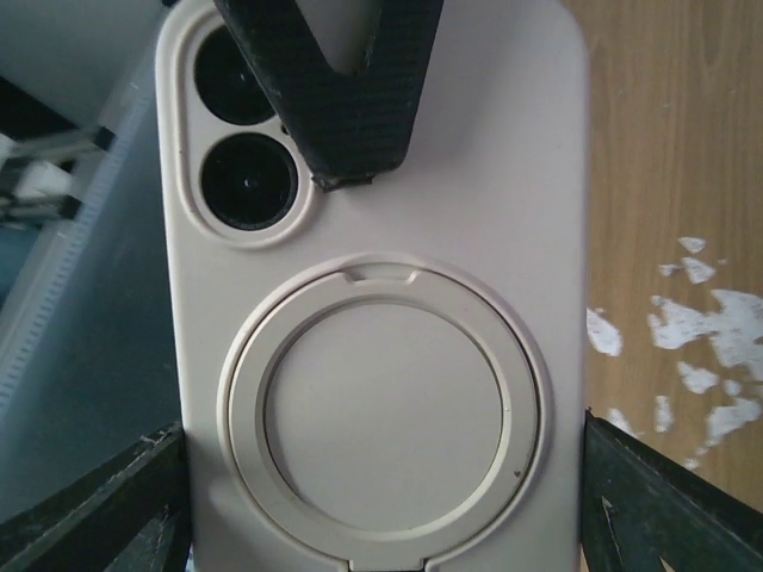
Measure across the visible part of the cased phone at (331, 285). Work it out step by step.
Actual span ≈ 7.3 cm
Edge pixels: (171, 285), (584, 285)
Span in the image = 584 − 171 = 413 px
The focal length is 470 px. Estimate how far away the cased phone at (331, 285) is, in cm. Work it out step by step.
Depth = focal length × actual span / span in the image = 470 × 7.3 / 413 = 8.3 cm
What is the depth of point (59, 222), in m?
0.652
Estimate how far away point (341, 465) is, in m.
0.083
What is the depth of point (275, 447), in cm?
8.4
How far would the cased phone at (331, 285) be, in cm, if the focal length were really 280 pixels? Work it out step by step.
Depth = focal length × actual span / span in the image = 280 × 7.3 / 413 = 4.9 cm
